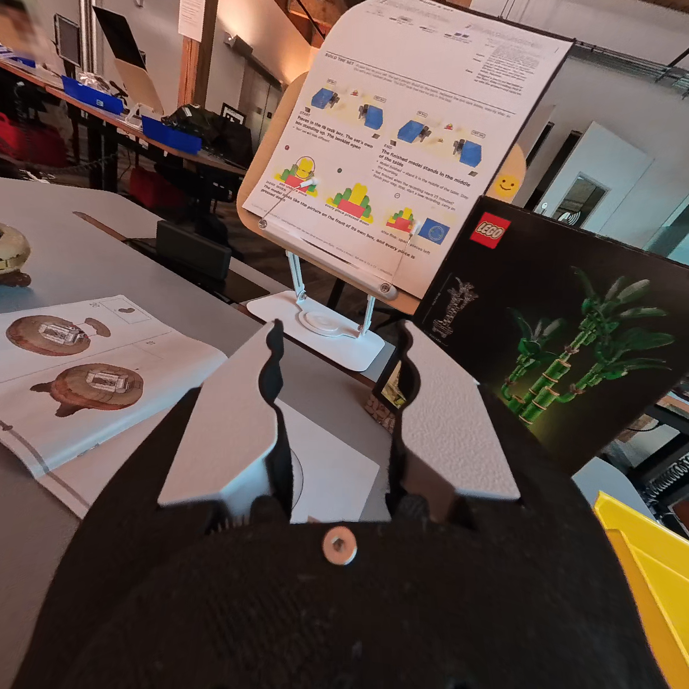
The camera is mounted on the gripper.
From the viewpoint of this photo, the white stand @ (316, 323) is 49.9 centimeters away.
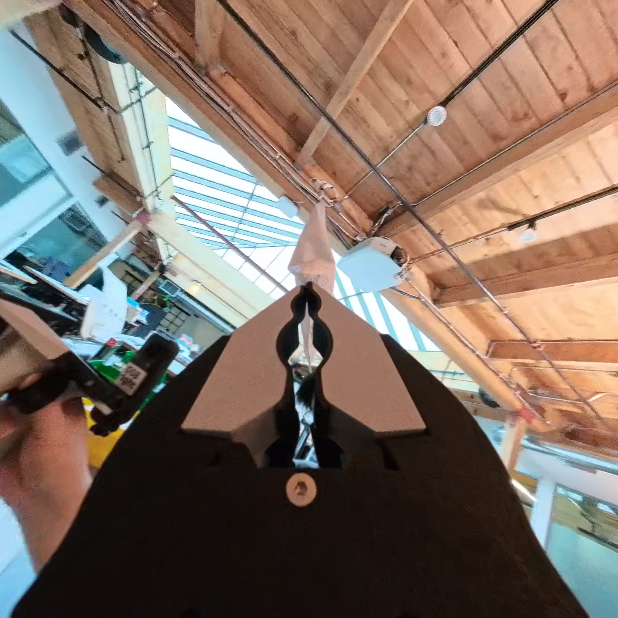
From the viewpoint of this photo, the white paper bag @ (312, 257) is 16.2 centimeters away.
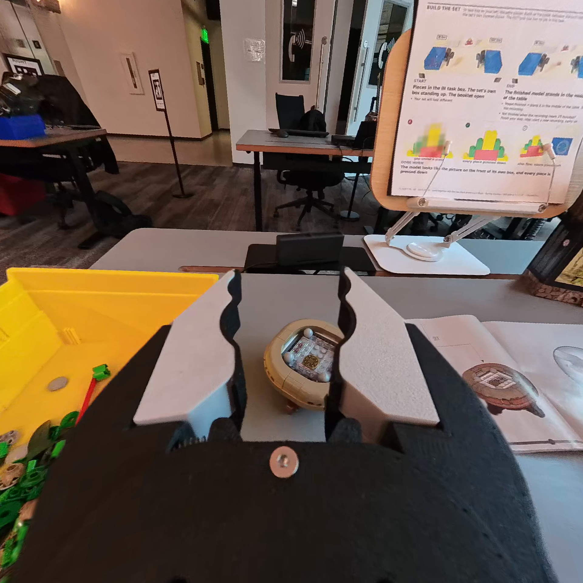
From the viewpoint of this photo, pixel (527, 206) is 37.9 centimeters away.
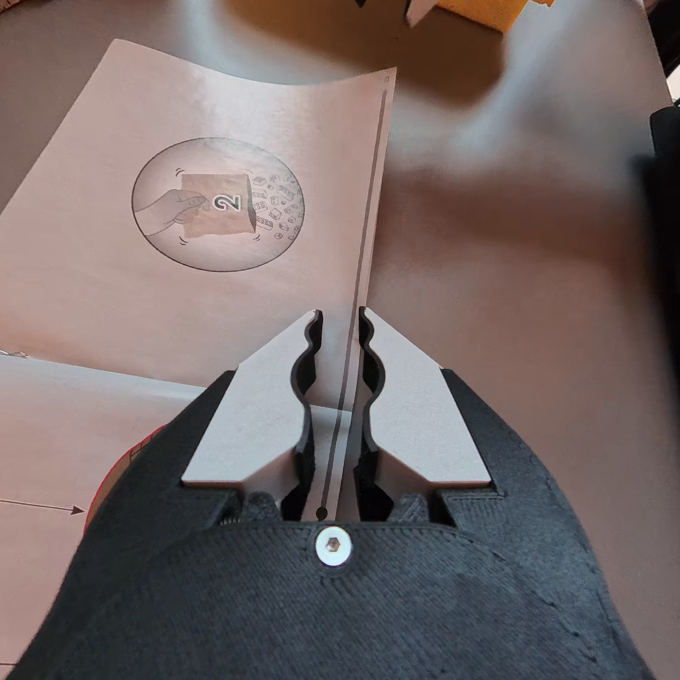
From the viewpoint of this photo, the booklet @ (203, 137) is 17.4 centimeters away.
